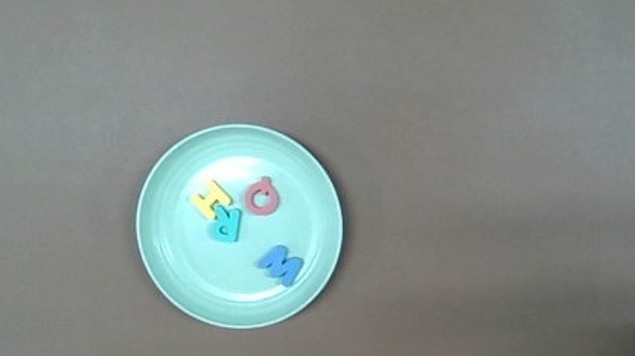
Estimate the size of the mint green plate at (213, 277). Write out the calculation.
True size: about 20.0 cm
Opposite edges: (137, 226), (341, 226)
Size in pixels = 341 - 137 = 204 px
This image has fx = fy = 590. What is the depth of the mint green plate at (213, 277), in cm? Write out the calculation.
Distance = focal length * true size / size in pixels = 590 * 20.0 / 204 = 57.8 cm
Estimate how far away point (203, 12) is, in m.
0.571
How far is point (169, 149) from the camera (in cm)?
58.8
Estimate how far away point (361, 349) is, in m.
0.619
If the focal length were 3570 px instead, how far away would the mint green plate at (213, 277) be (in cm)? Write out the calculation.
Distance = focal length * true size / size in pixels = 3570 * 20.0 / 204 = 350.0 cm
